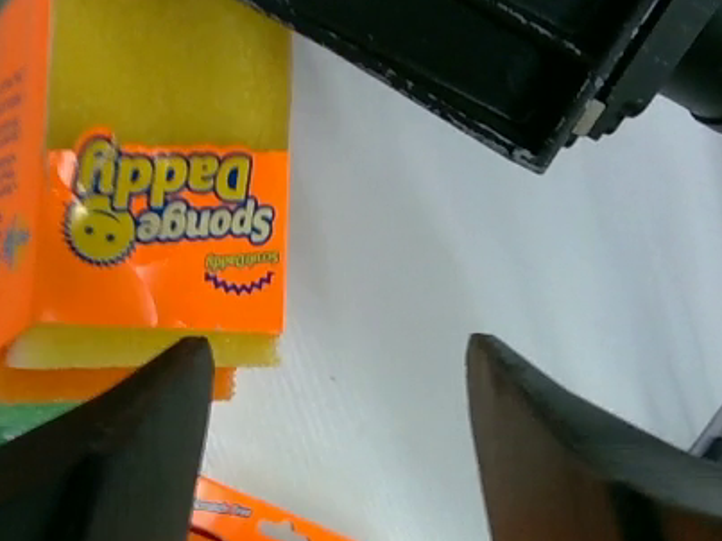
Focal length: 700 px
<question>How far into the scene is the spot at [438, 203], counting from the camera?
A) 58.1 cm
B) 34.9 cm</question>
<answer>B</answer>
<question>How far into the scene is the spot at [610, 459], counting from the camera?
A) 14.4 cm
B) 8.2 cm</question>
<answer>B</answer>
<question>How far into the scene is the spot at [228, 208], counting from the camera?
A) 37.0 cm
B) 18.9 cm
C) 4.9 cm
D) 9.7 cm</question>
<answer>B</answer>
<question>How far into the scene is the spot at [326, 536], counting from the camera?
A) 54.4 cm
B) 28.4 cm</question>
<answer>B</answer>
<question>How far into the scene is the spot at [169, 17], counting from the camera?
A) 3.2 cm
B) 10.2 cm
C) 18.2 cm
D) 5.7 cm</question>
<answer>C</answer>
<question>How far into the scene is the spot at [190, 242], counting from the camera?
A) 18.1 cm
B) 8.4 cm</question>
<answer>A</answer>
